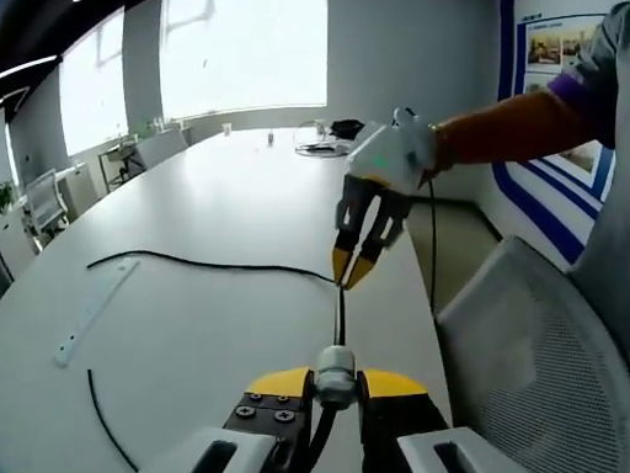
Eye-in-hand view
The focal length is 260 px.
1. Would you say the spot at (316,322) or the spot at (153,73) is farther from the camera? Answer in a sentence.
In terms of distance to the camera, between the spot at (316,322) and the spot at (153,73) the larger belongs to the spot at (153,73).
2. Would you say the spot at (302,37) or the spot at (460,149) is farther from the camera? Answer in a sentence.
In terms of distance to the camera, between the spot at (302,37) and the spot at (460,149) the larger belongs to the spot at (302,37).
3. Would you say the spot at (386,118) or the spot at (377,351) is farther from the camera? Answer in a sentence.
In terms of distance to the camera, between the spot at (386,118) and the spot at (377,351) the larger belongs to the spot at (386,118).
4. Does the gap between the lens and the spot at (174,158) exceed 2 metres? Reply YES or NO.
NO
